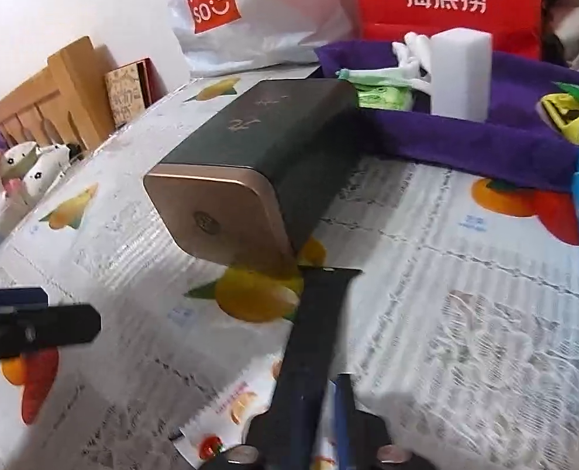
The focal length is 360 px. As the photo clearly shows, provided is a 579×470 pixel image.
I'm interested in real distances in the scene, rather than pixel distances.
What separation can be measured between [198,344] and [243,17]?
0.396m

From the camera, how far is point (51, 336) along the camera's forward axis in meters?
0.122

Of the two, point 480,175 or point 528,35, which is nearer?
point 480,175

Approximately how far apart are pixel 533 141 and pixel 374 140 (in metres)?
0.107

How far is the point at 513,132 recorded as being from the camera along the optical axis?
0.615 feet

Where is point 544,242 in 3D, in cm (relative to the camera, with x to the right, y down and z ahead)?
(14.4, -0.1, 16.8)

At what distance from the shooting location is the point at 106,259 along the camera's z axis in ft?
0.774

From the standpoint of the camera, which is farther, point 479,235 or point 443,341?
point 479,235

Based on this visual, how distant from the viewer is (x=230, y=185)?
0.155 meters

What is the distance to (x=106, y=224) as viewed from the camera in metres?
0.271

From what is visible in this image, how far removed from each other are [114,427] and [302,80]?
23.1 cm

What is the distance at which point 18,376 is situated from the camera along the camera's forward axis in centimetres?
17.8

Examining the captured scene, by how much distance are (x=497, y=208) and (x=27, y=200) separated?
1.199 meters

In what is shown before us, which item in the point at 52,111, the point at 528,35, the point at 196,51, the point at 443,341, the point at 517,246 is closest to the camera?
the point at 443,341

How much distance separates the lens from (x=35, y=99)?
3.046ft

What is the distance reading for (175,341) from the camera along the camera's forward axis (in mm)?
173

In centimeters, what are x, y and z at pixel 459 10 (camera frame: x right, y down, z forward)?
(18.7, -27.3, 32.8)
